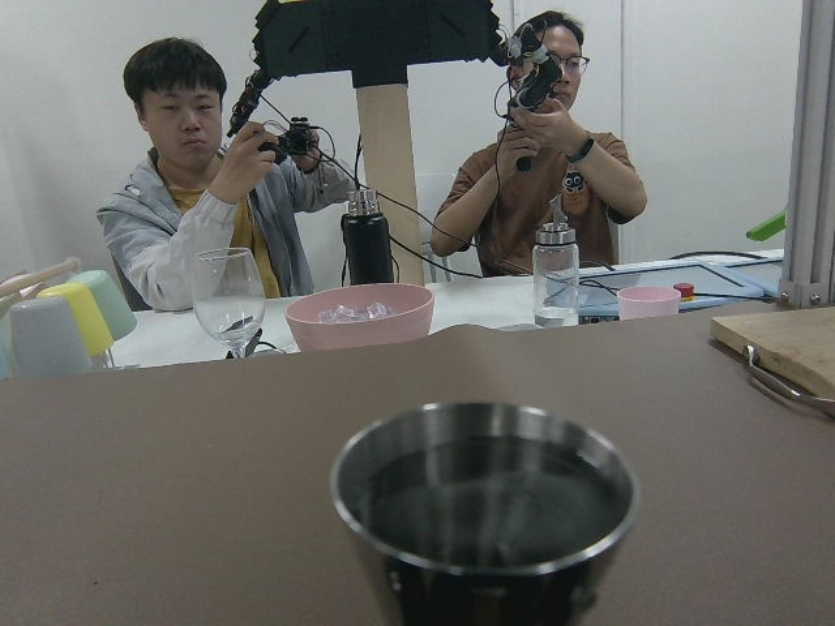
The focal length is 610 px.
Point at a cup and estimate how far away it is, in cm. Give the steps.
Location: (636, 300)
Edge pixels: (619, 303), (680, 298)
Apparent size = √((680 - 619)² + (303 - 298)²) = 61 px
Physical size ≈ 7.2 cm
Distance from the camera = focal length · physical size / apparent size = 610 · 7.2 / 61 = 72.0 cm
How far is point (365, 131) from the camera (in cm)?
111.8
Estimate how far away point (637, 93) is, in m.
2.381
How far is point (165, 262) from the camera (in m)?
1.233
